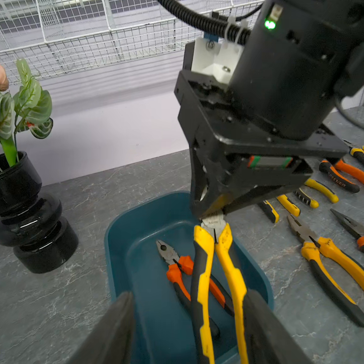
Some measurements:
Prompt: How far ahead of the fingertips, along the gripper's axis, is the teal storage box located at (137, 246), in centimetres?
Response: 22.8 cm.

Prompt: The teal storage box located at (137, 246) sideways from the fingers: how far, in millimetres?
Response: Left by 83 mm.

